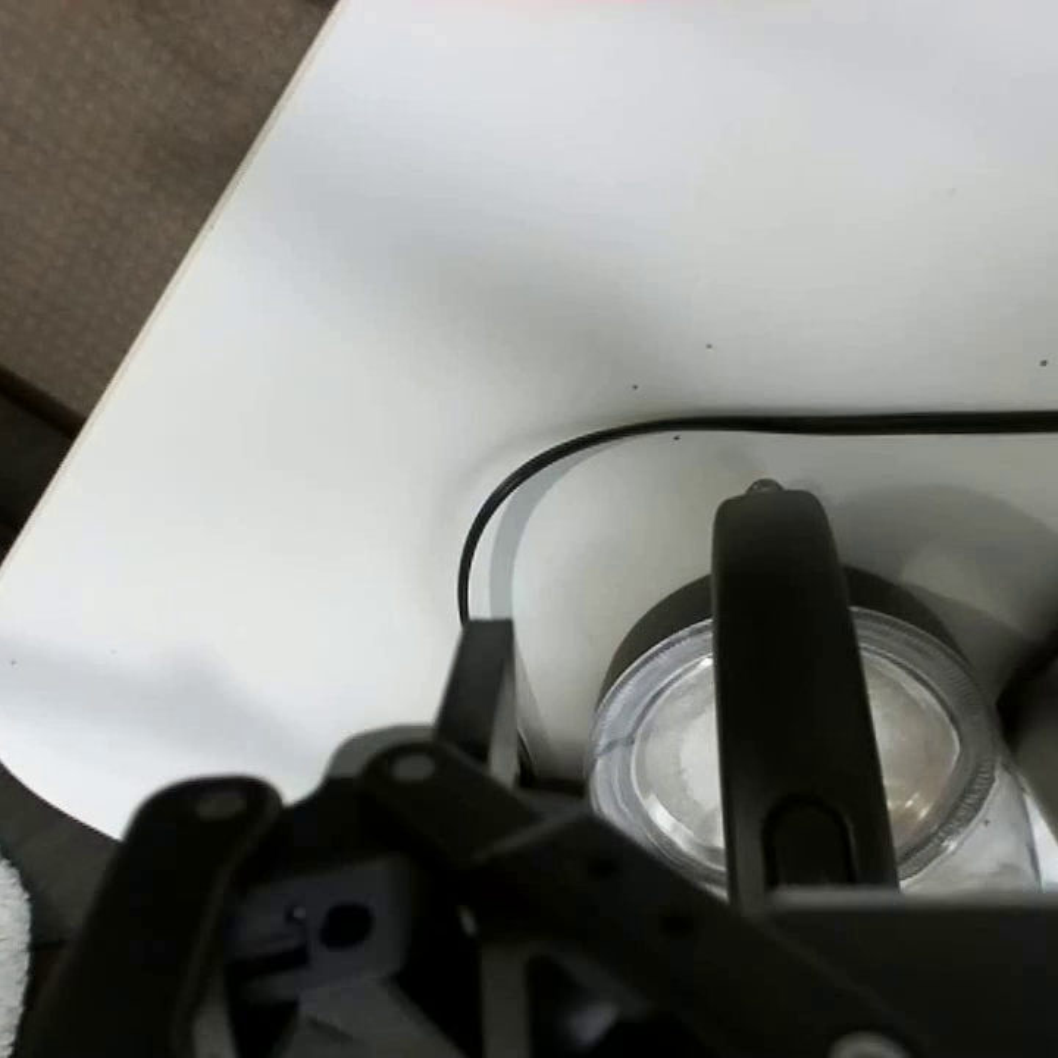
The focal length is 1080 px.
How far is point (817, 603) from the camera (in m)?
0.268
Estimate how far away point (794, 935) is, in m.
0.091
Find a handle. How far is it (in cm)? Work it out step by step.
Location: (788, 689)
Edge pixels: (716, 699), (864, 681)
Size in pixels = √((864 − 716)² + (699 − 681)²) = 149 px
Actual size ≈ 3.5 cm
Depth = focal length × actual size ÷ size in pixels = 1080 × 3.5 ÷ 149 = 25.4 cm
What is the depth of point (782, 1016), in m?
0.073
